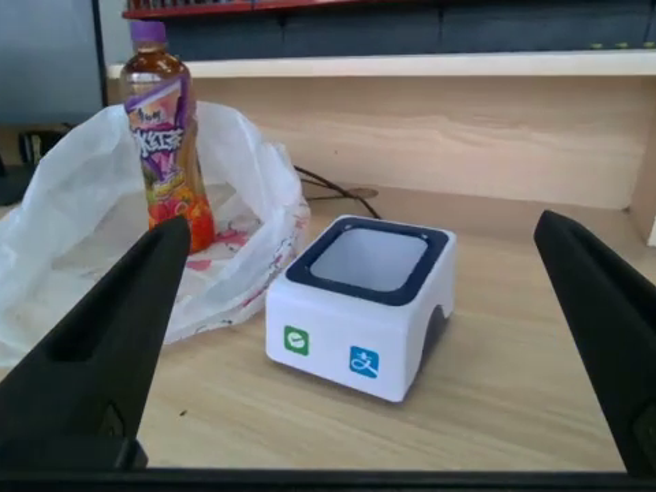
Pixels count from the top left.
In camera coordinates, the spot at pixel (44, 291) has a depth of 0.37 metres.
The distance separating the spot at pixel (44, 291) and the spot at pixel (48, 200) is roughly 0.10 metres.
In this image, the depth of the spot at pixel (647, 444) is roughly 0.08 metres.
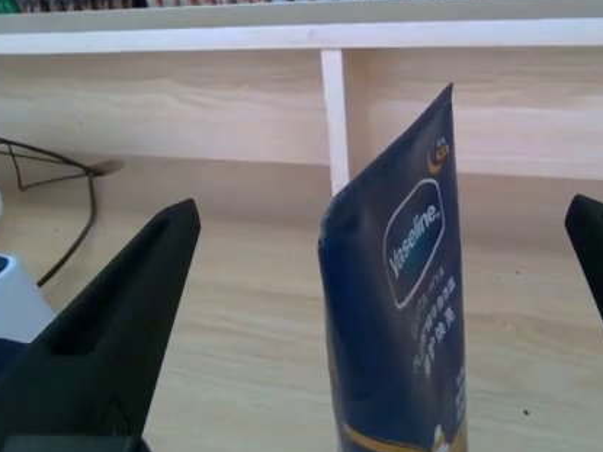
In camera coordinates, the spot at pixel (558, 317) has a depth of 0.31 metres.
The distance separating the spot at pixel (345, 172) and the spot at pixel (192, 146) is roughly 0.25 metres.
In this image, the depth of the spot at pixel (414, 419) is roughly 0.14 metres.
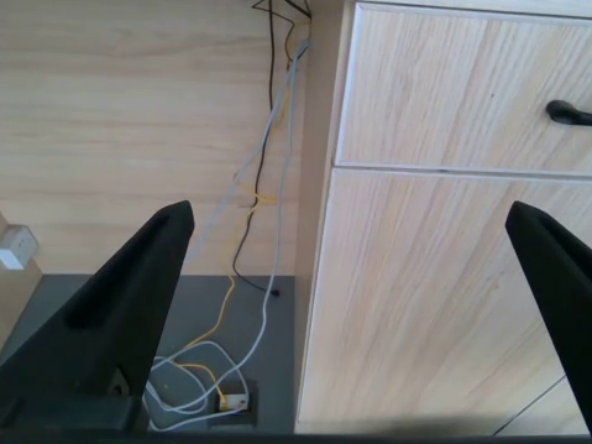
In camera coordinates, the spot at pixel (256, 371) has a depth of 1.06 metres.
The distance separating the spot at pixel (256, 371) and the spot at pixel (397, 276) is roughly 0.70 metres.
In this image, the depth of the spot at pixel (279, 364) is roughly 1.07 metres.
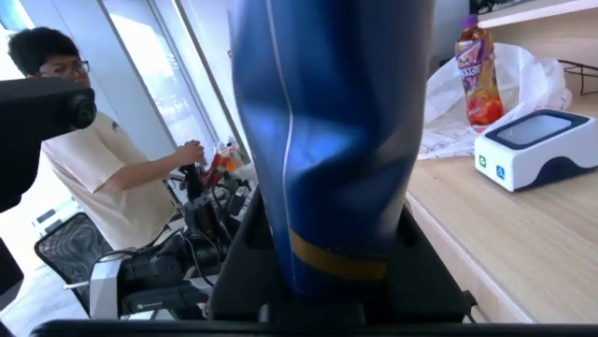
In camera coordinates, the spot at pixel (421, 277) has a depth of 0.07 metres.
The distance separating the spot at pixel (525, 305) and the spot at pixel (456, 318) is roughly 0.29 metres.
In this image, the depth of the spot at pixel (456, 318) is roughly 0.06 metres.
